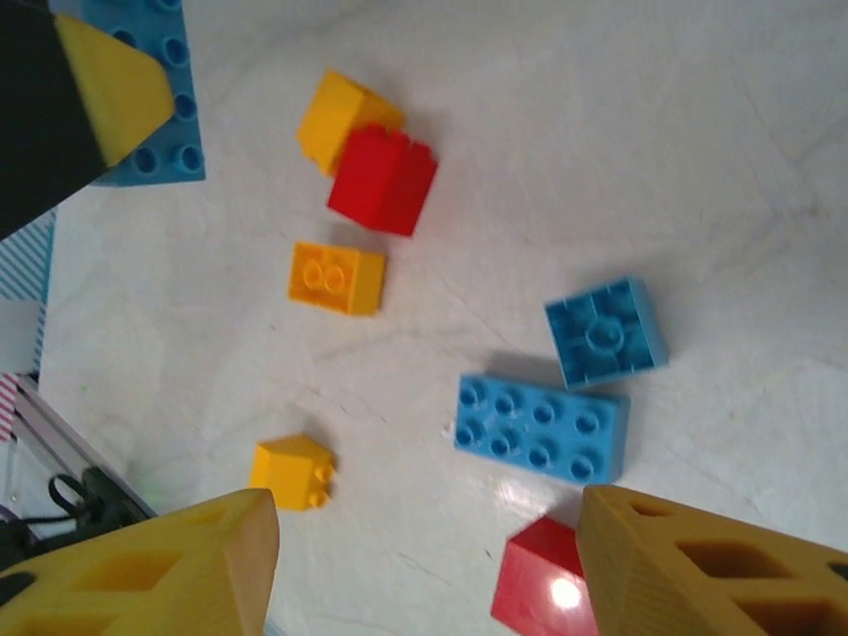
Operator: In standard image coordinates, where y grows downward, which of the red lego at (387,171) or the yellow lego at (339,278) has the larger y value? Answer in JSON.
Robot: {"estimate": "the yellow lego"}
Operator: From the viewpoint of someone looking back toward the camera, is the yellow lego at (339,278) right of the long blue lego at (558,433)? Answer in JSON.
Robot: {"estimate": "yes"}
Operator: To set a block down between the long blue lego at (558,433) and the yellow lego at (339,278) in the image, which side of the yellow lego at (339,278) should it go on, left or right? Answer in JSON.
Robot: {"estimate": "right"}
